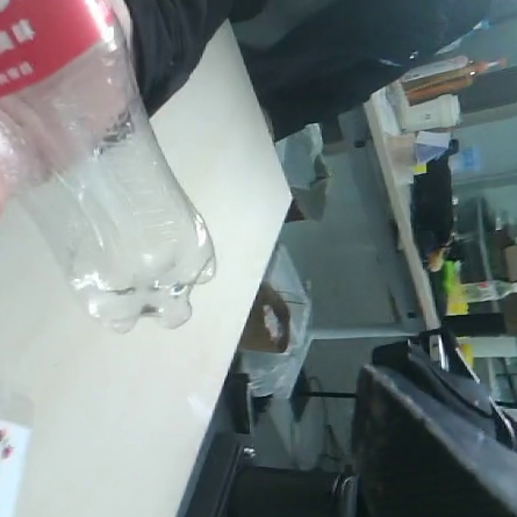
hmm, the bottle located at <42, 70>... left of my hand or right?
Easy: left.
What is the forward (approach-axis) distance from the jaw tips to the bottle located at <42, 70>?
Estimated 2.1 in.
